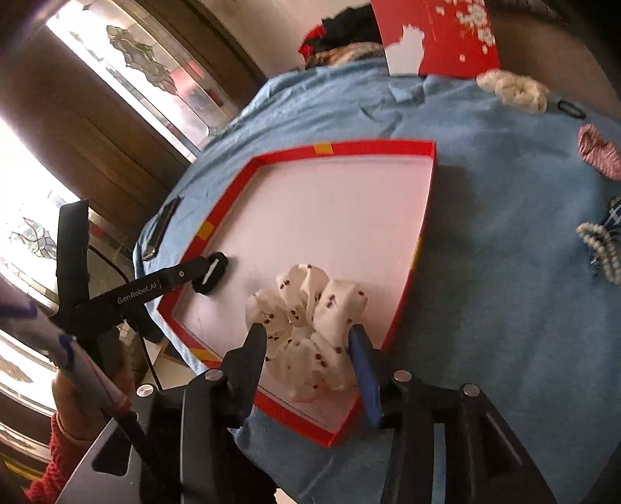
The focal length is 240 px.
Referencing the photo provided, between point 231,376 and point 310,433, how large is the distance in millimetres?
82

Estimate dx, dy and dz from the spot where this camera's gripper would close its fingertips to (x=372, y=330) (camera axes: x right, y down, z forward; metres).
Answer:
(0.043, 0.006, 0.024)

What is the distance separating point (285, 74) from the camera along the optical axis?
0.544 meters

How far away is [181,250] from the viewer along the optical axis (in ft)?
1.160

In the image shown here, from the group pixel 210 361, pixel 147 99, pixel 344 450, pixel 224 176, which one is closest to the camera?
pixel 344 450

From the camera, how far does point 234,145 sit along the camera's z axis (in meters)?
0.458

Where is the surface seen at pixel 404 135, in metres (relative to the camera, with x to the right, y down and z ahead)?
(0.119, -0.161, 0.241)

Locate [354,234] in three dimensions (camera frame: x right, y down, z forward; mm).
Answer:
(41, -28, 198)

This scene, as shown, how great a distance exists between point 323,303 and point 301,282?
0.022 m

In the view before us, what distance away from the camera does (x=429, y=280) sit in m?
0.154

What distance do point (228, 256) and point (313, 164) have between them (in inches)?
6.06

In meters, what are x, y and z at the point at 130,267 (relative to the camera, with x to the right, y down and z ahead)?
(-0.781, 0.001, 0.850)

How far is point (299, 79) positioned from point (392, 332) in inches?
26.61

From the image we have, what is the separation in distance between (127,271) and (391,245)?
1091mm

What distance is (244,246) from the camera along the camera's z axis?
0.864 feet

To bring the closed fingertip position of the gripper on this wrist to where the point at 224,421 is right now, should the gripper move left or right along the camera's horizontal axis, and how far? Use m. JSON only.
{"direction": "left", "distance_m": 0.027}

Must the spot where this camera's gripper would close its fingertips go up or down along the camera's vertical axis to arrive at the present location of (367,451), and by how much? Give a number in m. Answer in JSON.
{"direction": "down", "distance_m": 0.080}

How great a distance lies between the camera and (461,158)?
0.184 m

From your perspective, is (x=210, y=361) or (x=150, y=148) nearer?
(x=210, y=361)

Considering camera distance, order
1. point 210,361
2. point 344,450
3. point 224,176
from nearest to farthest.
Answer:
point 344,450 → point 210,361 → point 224,176

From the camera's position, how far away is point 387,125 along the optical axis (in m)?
0.264

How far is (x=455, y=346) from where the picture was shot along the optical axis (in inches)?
4.86

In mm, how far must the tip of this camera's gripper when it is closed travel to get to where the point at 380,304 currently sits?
59

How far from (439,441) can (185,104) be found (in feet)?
3.944

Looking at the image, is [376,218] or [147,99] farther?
[147,99]

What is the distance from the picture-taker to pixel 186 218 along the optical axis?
404 millimetres
